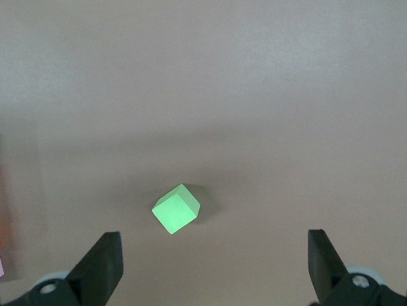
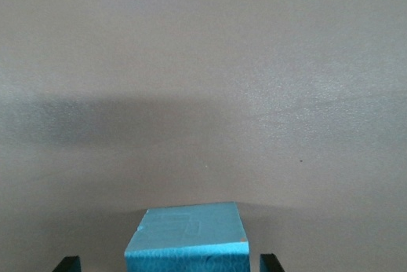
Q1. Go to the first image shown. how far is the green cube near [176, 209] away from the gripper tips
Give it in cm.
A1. 43.7 cm from the fingertips.

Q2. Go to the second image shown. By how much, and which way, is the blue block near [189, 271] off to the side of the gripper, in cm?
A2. For the blue block near [189, 271]: 1.0 cm to the right.

